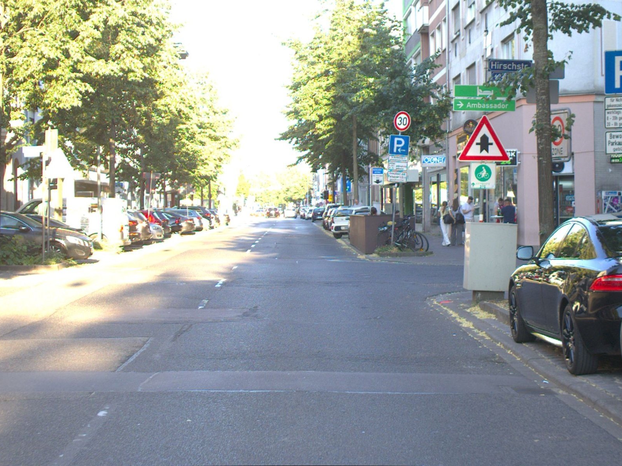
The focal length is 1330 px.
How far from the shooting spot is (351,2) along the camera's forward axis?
65464 mm

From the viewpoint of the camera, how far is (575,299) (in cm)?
1126

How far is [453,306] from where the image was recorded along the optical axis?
2098 centimetres

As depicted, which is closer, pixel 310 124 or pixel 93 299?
pixel 93 299

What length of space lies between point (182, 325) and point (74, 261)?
16530 millimetres

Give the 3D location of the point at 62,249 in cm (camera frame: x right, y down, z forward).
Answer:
(-637, 43, 3411)

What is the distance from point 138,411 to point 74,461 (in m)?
1.89

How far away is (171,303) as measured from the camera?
68.3 feet

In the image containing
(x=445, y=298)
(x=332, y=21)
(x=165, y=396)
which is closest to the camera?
(x=165, y=396)

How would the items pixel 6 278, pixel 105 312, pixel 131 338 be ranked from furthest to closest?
pixel 6 278, pixel 105 312, pixel 131 338

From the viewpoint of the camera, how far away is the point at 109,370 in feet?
40.9

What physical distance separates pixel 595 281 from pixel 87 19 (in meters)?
22.5

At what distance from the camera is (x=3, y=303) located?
21.1m

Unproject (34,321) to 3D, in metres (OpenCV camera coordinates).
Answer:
(-3.77, 1.20, 18.13)

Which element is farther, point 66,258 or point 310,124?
point 310,124

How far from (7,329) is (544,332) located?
6.94m

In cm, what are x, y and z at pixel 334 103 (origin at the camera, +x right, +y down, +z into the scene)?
(118, -645, 6651)

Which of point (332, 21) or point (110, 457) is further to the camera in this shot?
point (332, 21)

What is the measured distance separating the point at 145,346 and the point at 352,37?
184ft

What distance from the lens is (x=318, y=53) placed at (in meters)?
67.7

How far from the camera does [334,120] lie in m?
66.9

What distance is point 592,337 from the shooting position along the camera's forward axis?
11.5 m

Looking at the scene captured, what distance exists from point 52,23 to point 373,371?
22938mm
